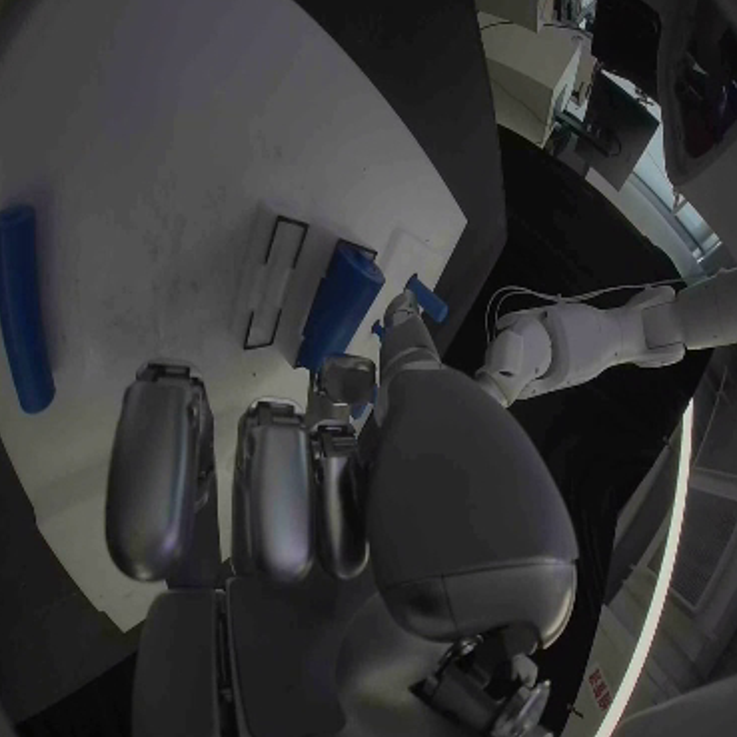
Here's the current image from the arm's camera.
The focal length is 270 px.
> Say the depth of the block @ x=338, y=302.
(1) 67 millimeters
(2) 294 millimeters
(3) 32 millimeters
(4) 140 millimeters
4
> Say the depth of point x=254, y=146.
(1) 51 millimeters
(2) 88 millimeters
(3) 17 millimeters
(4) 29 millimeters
2
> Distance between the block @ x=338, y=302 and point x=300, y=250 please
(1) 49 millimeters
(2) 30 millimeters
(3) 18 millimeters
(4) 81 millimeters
2
